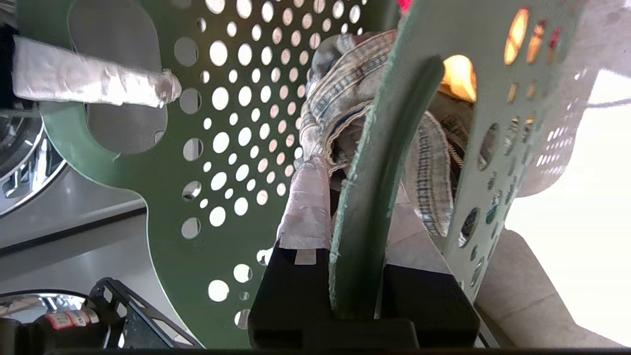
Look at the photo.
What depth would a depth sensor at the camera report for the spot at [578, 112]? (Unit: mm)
approx. 423 millimetres
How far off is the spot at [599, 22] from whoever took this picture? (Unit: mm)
approx. 396 millimetres
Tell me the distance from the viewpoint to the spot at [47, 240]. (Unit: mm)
approx. 698 millimetres
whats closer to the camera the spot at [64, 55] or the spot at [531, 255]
the spot at [64, 55]
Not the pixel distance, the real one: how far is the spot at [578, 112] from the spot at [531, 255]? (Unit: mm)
approx. 217 millimetres
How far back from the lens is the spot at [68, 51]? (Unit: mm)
approx. 158 millimetres
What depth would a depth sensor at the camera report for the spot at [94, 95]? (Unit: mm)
approx. 171 millimetres
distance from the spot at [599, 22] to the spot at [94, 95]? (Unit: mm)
approx. 552 millimetres
